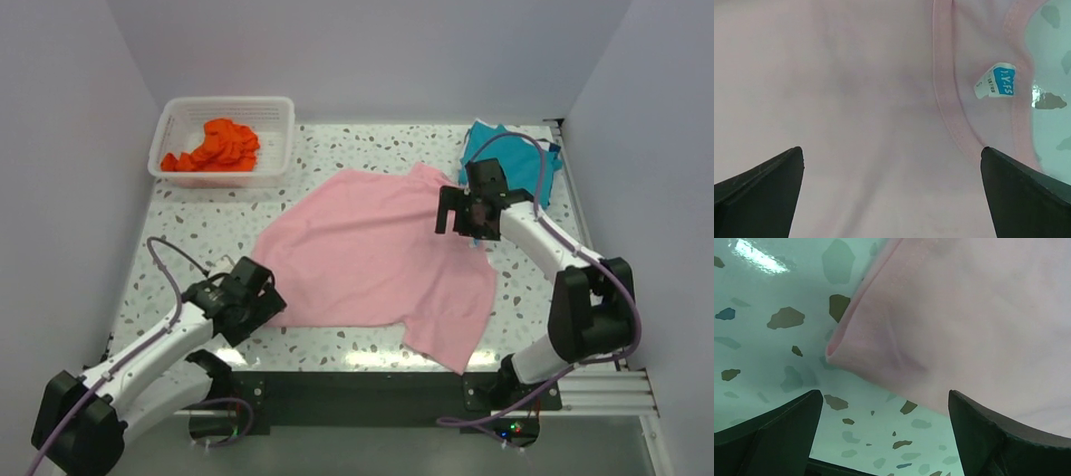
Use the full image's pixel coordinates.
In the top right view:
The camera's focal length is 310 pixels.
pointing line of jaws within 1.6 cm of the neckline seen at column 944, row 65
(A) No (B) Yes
A
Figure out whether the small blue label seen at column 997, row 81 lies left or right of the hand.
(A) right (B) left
A
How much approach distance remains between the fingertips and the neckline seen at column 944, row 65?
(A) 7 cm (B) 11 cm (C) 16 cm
A
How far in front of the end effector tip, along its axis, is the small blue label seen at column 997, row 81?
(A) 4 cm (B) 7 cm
B
